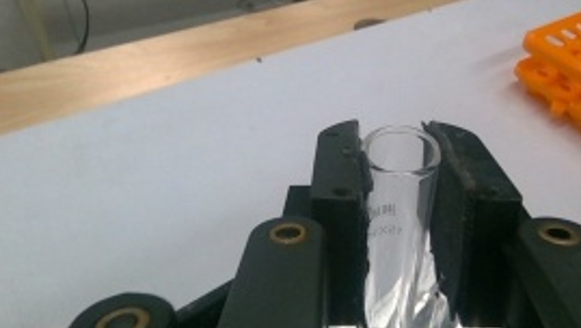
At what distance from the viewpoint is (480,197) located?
75 millimetres

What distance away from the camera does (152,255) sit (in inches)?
9.83

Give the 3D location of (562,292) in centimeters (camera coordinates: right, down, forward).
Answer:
(3.5, 1.6, 5.6)

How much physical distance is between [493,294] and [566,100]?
0.31m

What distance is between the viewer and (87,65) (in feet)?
1.32

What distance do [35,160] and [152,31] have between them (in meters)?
1.47

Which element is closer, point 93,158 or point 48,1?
point 93,158

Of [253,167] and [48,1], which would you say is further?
[48,1]

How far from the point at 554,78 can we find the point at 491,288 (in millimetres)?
329

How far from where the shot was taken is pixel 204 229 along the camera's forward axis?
0.859ft

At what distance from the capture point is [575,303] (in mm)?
54

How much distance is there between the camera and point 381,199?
9.2 cm

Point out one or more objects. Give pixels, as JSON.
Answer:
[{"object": "clear glass test tube", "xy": [396, 221]}]

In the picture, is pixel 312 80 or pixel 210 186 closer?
pixel 210 186

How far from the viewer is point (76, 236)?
257 millimetres

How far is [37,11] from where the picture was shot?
1.43m

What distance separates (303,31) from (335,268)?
404 mm

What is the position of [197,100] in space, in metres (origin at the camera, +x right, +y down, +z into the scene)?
(-0.065, -0.045, 0.342)
